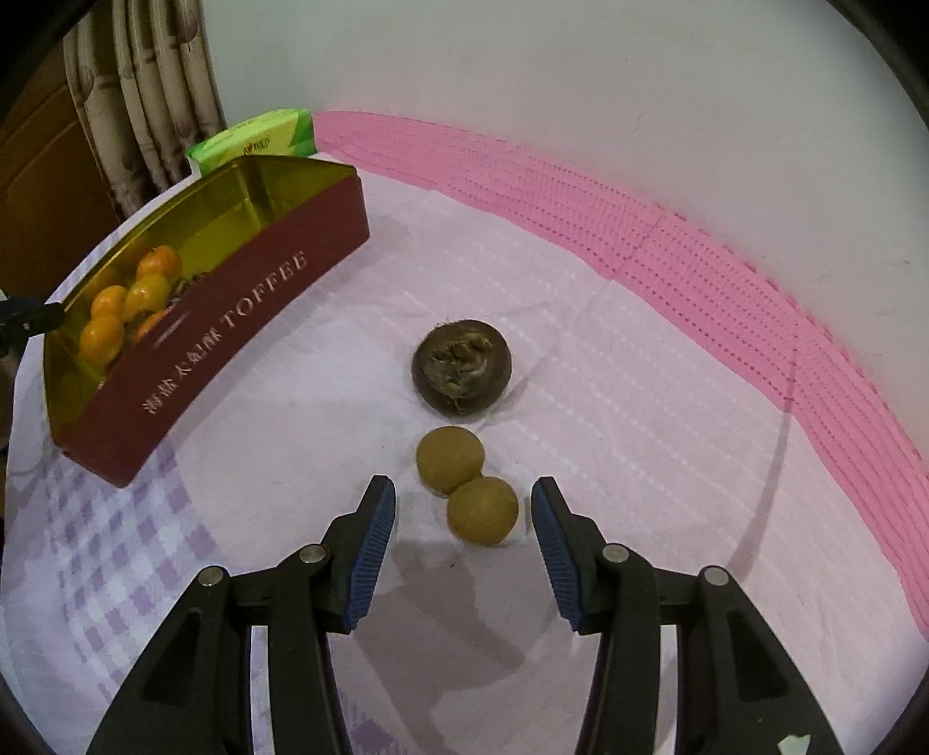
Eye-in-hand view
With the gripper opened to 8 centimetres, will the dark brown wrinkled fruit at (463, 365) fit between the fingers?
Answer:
yes
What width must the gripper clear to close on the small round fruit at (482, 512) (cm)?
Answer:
around 2.5 centimetres
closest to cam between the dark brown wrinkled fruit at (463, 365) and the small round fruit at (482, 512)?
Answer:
the small round fruit
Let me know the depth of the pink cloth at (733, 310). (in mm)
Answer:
around 196 millimetres
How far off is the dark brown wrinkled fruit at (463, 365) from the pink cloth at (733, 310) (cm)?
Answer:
around 20.6 centimetres
